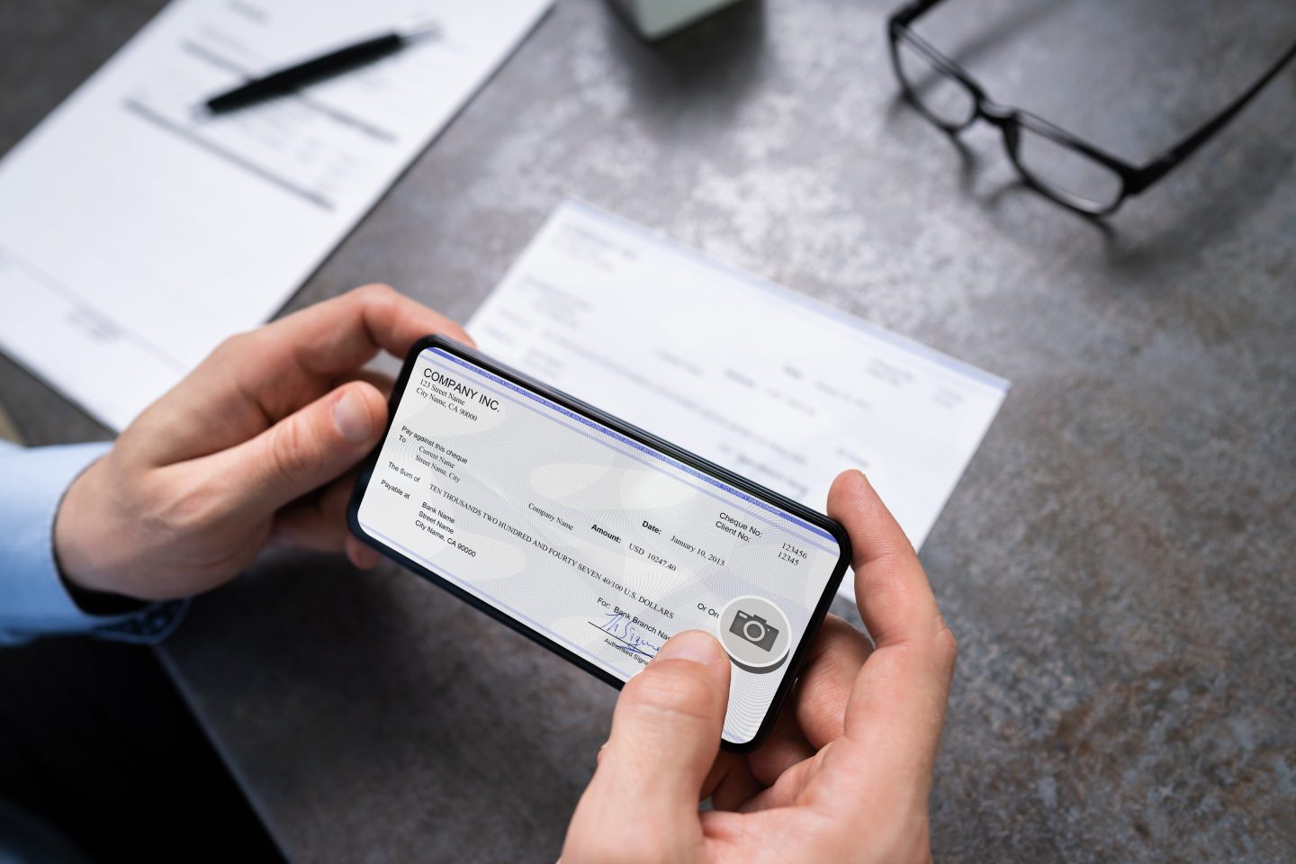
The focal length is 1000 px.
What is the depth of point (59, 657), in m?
0.62
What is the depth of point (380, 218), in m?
0.46
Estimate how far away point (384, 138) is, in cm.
47.0
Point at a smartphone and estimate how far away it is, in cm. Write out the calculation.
Location: (592, 531)
Edge pixels: (386, 434), (814, 628)
Size in the image = sqrt((814 - 386)^2 + (628 - 434)^2) = 470 px
Physical size ≈ 14.8 cm
Distance from the camera = focal length * physical size / size in the image = 1000 * 14.8 / 470 = 31.5 cm
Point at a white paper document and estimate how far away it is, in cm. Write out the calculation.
Location: (736, 365)
Edge pixels: (507, 280), (969, 454)
Size in the image = sqrt((969 - 507)^2 + (454 - 280)^2) = 494 px
Physical size ≈ 19.8 cm
Distance from the camera = focal length * physical size / size in the image = 1000 * 19.8 / 494 = 40.1 cm
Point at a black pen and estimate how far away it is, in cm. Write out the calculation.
Location: (320, 67)
Edge pixels: (209, 108), (437, 27)
Size in the image = sqrt((437 - 209)^2 + (108 - 27)^2) = 242 px
Physical size ≈ 11.7 cm
Distance from the camera = focal length * physical size / size in the image = 1000 * 11.7 / 242 = 48.3 cm
